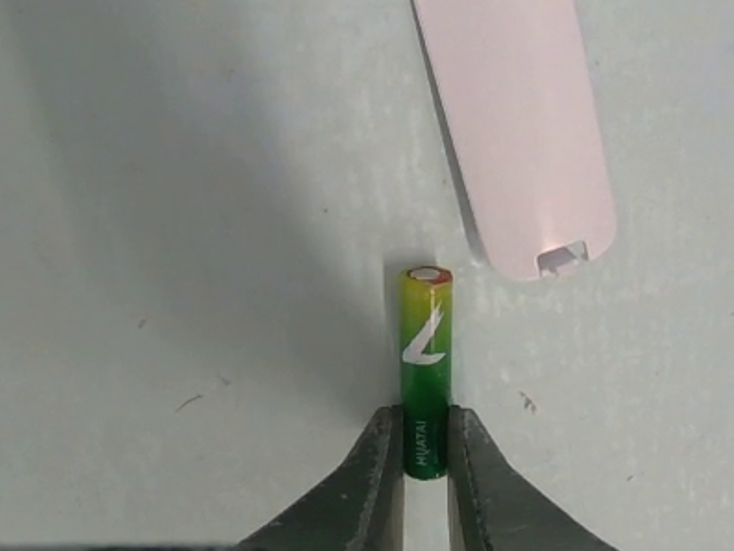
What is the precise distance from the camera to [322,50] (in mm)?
128

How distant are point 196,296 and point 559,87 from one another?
7.7 centimetres

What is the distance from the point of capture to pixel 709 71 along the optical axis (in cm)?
13.9

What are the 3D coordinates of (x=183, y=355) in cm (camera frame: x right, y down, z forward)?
(-3.5, 1.5, 14.0)

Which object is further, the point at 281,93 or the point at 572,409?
the point at 572,409

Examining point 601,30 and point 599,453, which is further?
point 599,453

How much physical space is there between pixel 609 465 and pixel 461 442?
0.061m

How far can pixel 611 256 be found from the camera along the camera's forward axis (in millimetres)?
147

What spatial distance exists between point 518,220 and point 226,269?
0.180 ft

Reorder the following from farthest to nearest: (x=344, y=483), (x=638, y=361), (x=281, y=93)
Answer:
(x=638, y=361)
(x=281, y=93)
(x=344, y=483)

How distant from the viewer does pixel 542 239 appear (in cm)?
13.7

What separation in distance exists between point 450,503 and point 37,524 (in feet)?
0.277

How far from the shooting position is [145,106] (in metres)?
0.127

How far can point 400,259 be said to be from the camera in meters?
0.141

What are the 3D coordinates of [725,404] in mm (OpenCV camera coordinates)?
(85, 30, 162)

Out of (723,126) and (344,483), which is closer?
(344,483)

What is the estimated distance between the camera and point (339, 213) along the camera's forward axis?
0.448 feet

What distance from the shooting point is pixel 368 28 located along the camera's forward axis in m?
0.128

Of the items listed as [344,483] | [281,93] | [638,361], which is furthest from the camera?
[638,361]

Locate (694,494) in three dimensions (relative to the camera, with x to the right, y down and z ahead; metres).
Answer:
(0.081, 0.054, 0.168)

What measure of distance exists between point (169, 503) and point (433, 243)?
0.248ft

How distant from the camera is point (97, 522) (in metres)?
0.147
